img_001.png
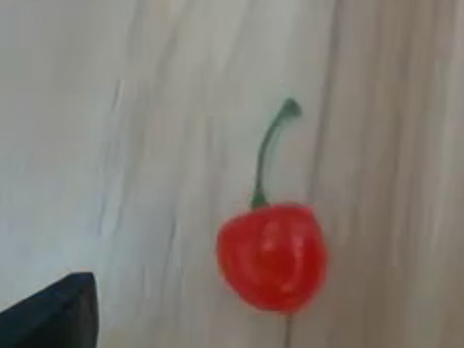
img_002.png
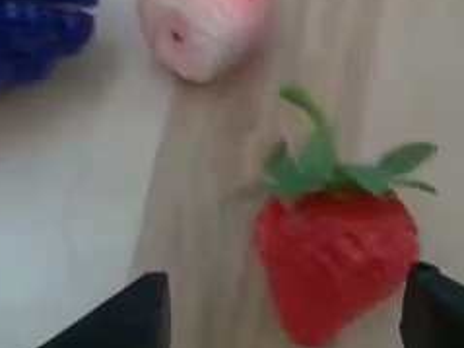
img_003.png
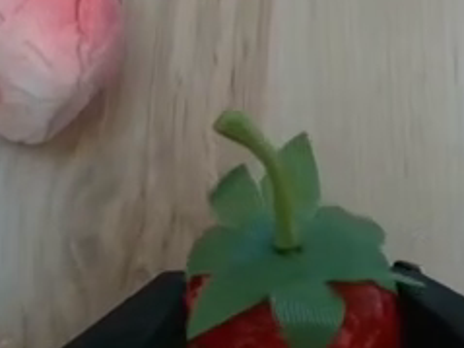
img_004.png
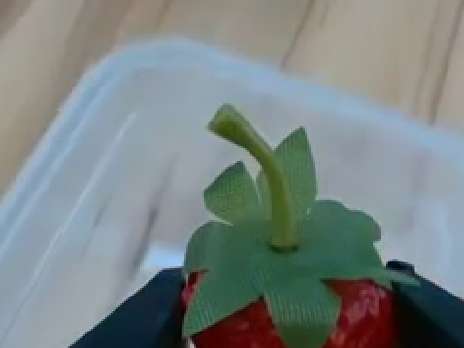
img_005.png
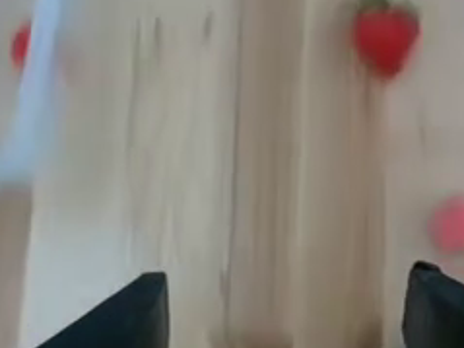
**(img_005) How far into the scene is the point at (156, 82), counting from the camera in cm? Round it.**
32

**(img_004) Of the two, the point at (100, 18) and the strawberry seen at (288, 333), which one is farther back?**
point at (100, 18)

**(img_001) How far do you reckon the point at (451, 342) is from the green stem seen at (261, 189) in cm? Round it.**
6

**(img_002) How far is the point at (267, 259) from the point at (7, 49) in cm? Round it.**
7

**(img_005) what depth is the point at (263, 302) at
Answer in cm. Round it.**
30

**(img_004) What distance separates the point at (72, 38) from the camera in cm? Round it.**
29

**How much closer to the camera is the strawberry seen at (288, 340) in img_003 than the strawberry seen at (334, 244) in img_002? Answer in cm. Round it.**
3

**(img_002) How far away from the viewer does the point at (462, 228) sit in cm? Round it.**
15

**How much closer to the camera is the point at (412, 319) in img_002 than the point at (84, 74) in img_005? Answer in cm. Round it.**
22

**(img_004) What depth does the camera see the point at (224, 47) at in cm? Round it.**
29

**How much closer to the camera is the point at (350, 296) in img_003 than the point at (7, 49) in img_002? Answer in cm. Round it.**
4

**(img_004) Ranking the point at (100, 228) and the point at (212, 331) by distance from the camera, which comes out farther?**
point at (100, 228)

